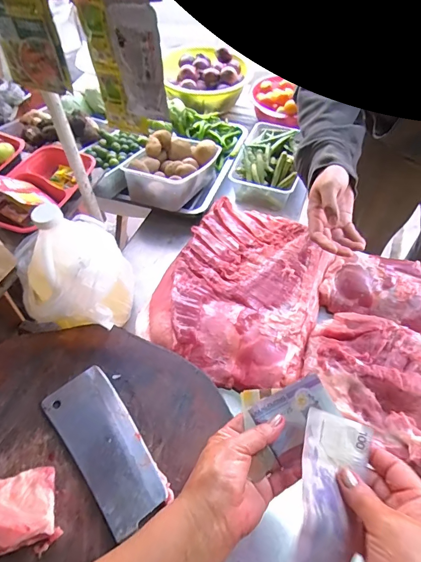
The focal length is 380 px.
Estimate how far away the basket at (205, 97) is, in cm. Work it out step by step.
Opposite edges: (164, 79), (245, 79)
True size: about 24.6 cm
Size in the image = 245 - 164 = 81 px
Depth = focal length * true size / size in the image = 380 * 24.6 / 81 = 115.4 cm
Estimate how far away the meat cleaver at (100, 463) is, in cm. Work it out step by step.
Opposite edges: (68, 380), (146, 518)
True size: about 20.2 cm
Size in the image = sqrt((146 - 68)^2 + (518 - 380)^2) = 159 px
Depth = focal length * true size / size in the image = 380 * 20.2 / 159 = 48.3 cm
